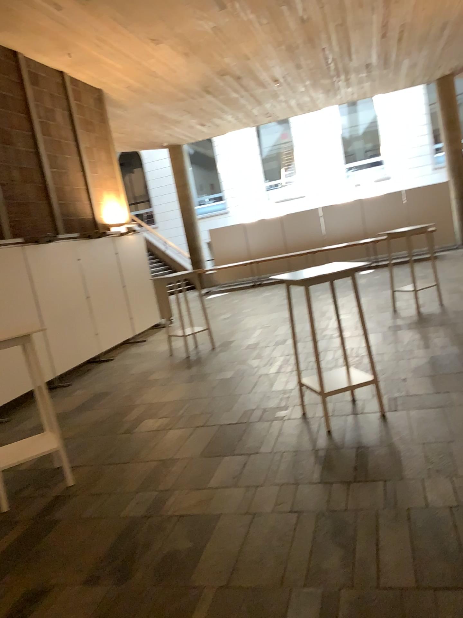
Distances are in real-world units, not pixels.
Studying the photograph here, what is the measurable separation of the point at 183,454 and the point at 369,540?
5.84 feet

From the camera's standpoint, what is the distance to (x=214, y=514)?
300 centimetres

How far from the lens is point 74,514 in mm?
3301

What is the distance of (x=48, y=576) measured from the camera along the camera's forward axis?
8.84 feet

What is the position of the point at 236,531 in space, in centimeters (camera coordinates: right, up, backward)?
(3, -124, -279)

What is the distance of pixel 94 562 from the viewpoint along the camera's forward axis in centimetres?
273

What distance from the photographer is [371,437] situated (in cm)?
366

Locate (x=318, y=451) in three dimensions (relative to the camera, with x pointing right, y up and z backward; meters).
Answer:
(0.61, -1.04, -3.58)

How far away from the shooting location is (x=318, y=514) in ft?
9.24

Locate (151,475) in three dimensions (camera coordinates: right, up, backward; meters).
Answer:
(-0.56, -1.24, -3.67)

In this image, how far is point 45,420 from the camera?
377cm

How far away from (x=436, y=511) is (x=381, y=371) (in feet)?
7.75

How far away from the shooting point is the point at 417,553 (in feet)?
7.72

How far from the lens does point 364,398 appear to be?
14.5 ft

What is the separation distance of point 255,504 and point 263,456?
65 cm
